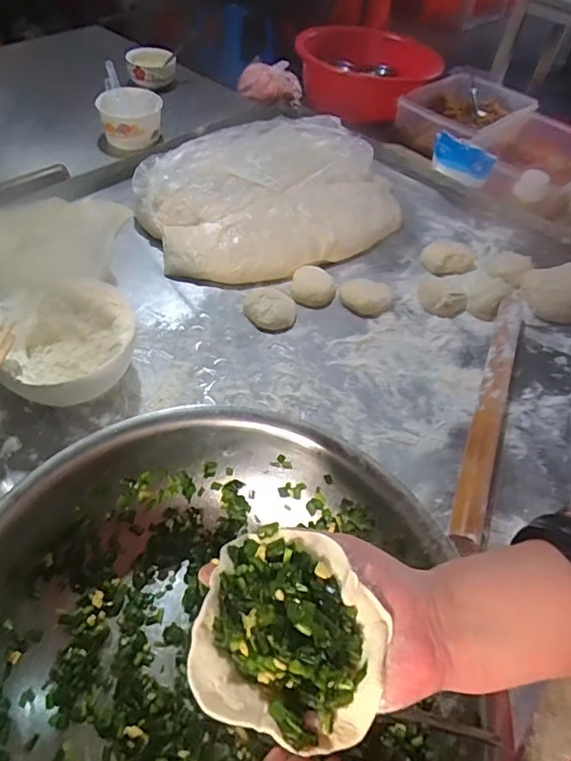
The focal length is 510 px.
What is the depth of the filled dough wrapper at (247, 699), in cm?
29.2
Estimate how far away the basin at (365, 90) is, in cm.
121.8
